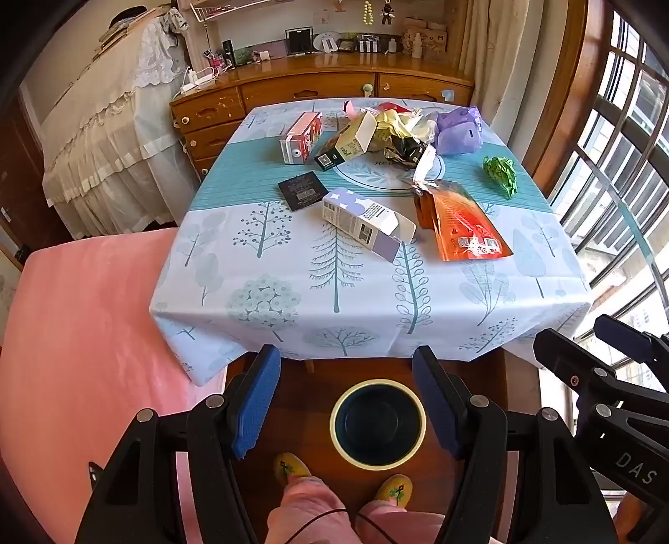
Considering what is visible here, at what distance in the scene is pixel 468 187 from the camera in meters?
0.37

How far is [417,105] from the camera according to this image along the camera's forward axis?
1.843ft

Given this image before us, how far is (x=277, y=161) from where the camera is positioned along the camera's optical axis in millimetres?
425

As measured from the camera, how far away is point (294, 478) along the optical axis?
62.6 centimetres

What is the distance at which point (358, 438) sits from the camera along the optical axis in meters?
0.75

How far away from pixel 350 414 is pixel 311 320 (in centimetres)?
64.9

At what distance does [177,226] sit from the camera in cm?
121.3

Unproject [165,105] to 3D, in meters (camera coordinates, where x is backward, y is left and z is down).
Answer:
(-0.719, 0.809, -0.819)

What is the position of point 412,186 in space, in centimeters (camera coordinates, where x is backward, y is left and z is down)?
(-35.3, -10.0, -15.1)

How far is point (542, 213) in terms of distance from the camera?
1.133 feet

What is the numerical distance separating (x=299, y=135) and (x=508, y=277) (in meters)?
0.39

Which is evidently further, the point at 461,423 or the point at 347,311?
the point at 347,311

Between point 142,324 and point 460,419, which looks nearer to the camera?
point 460,419

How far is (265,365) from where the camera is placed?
101 mm

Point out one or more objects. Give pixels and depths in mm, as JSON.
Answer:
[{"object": "orange pouch", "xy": [464, 222], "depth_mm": 291}, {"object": "tablecloth", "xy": [293, 285], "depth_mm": 292}, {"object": "purple-dotted carton", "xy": [364, 222], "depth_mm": 293}, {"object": "floor bin", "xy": [377, 423], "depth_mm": 782}]

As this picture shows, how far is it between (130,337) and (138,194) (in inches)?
42.28

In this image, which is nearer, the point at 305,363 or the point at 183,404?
the point at 183,404

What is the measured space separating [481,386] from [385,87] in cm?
112.5
